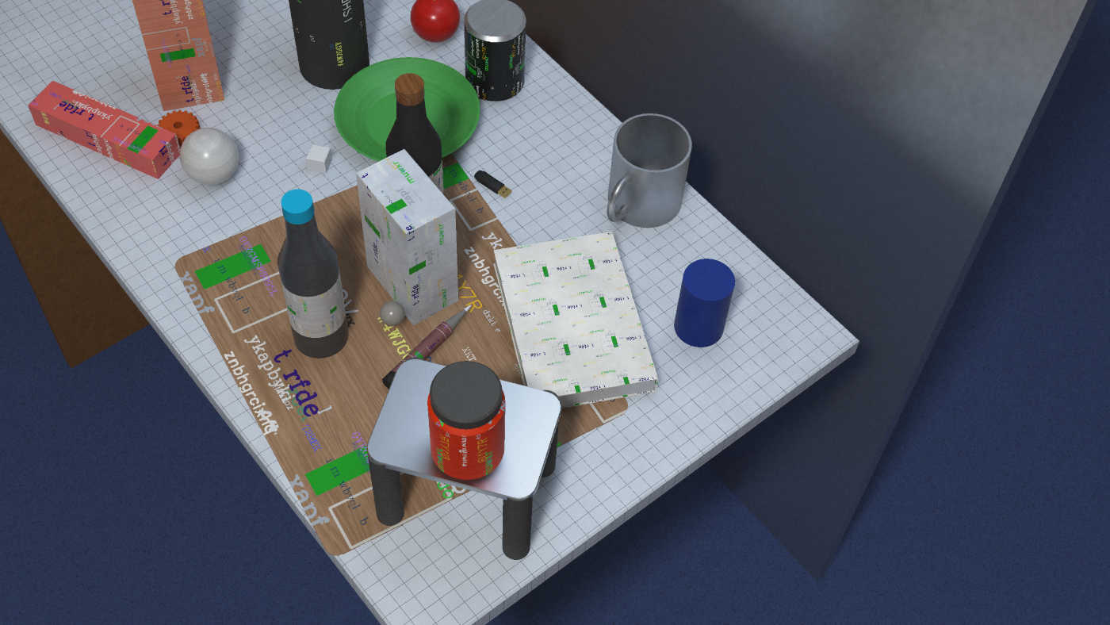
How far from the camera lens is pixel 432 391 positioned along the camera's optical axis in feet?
3.984

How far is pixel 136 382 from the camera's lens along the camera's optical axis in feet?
8.072

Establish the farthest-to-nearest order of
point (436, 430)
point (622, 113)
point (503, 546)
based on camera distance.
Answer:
point (622, 113) → point (503, 546) → point (436, 430)

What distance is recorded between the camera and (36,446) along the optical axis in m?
2.380

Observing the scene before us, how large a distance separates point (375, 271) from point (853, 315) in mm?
641

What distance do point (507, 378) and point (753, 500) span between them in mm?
943

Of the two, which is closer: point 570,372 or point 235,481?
point 570,372

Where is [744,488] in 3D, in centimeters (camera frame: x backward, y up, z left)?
(-233.4, -29.4, -31.7)

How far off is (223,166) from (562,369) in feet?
1.530

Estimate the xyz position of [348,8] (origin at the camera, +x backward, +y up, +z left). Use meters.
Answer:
(-1.639, 0.358, 0.243)

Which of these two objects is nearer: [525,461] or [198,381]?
[525,461]

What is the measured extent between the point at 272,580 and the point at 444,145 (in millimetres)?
924

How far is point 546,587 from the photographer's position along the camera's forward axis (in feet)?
7.445

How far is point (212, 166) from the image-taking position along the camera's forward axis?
1.592 metres

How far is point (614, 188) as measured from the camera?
1.553 meters

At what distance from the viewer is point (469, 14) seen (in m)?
1.661

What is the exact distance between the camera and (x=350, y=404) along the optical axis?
147.5cm
